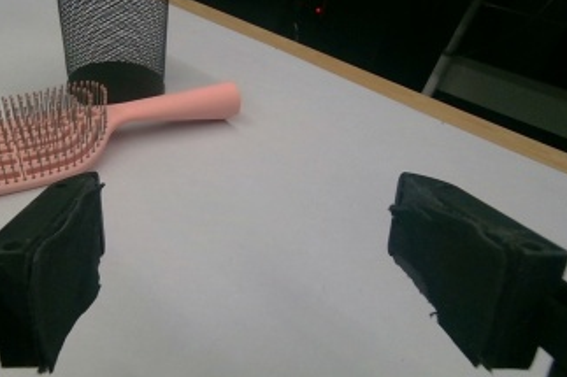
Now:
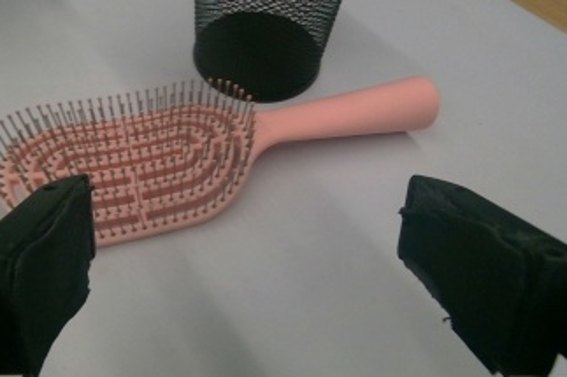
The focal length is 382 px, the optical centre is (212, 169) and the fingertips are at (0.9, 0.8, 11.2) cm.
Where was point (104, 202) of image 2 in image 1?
out of view
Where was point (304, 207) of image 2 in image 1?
[152, 163]
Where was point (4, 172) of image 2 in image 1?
out of view
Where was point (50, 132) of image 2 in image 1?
out of view
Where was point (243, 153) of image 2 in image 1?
[102, 128]
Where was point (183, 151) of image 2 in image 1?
[56, 131]
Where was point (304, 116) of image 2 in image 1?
[147, 104]
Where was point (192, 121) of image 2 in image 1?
[63, 115]
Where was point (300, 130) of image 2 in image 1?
[144, 113]
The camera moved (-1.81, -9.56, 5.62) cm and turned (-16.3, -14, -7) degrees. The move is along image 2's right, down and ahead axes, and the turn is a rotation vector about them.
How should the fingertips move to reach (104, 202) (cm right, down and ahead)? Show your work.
Match in image 1: out of view, so can't triangulate
Estimated depth ~ 17.5 cm
Right of the camera = (x - centre x) * depth / focal length = (104 - 212) * 17.5 / 382 = -4.9 cm
Down from the camera = (y - centre y) * depth / focal length = (202 - 169) * 17.5 / 382 = 1.5 cm
Offset = (right, down, depth) - fingertips = (-4.9, 1.5, 17.5) - (0.9, 0.8, 11.2) = (-5.8, 0.7, 6.3) cm
Between the fingers? no
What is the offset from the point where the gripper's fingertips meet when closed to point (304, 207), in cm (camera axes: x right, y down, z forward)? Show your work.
Match in image 1: (152, 163)
Lens distortion: small
Without the rotation = (152, 163) rotated by (16.3, 14, 7) degrees = (254, 49)
Parallax in y = 49 - 207 = -158 px
Pixels from centre = 49 - 169 = -120 px
Depth = (focal length * move down - pixels from centre * move ahead) / parallax = (382 * (-9.56) - (-120) * 5.62) / (-158) = (-3651.92 - (-674.4)) / (-158) = -2977.52 / (-158) = 18.8 cm
Right of the camera = (x - centre x) * depth / focal length = (304 - 212) * 18.8 / 382 = 4.5 cm
Down from the camera = (y - centre y) * depth / focal length = (207 - 169) * 18.8 / 382 = 1.9 cm
Offset = (right, down, depth) - fingertips = (4.5, 1.9, 18.8) - (0.9, 0.8, 11.2) = (3.6, 1.1, 7.6) cm
Between the fingers? no
